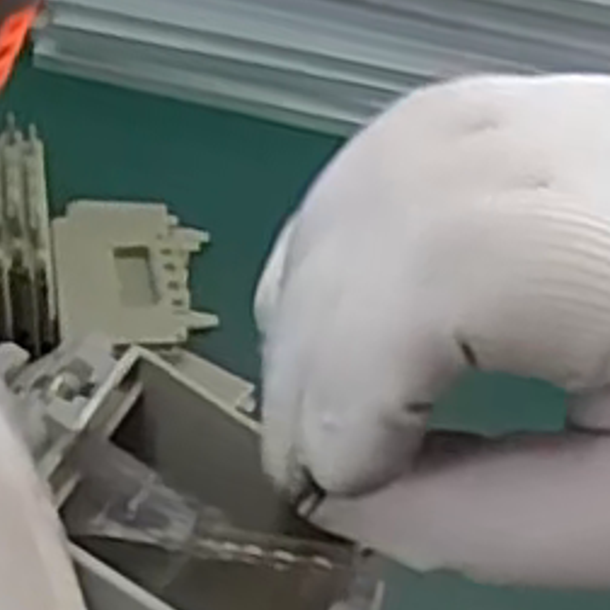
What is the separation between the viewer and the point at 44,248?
0.49 m

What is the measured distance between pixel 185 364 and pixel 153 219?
0.08 metres

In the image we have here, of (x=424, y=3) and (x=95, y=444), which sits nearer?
(x=95, y=444)

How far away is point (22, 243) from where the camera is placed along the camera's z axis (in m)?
0.49

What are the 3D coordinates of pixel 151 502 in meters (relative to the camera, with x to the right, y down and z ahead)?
(-0.026, 0.034, 0.237)

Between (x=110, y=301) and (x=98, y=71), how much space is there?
18.6 centimetres

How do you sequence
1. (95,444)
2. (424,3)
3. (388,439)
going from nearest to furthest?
1. (388,439)
2. (95,444)
3. (424,3)

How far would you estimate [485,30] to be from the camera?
618mm

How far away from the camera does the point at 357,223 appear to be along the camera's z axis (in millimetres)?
216

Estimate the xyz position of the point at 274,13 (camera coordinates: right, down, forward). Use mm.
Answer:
(-14, -128, 631)

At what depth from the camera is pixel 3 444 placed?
0.661 ft

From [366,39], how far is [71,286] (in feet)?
0.66

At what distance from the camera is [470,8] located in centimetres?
61.3

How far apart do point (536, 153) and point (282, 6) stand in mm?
436

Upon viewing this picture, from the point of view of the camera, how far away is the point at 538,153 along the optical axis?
208mm

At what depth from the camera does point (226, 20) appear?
2.083 ft

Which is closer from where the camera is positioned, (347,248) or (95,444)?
(347,248)

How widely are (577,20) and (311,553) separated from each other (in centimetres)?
41.7

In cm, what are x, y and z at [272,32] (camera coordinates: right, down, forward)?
(-1.5, -12.0, 63.4)

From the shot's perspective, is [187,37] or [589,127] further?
[187,37]

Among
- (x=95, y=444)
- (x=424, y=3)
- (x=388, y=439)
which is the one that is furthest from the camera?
(x=424, y=3)

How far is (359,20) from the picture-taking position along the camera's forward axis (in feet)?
2.05
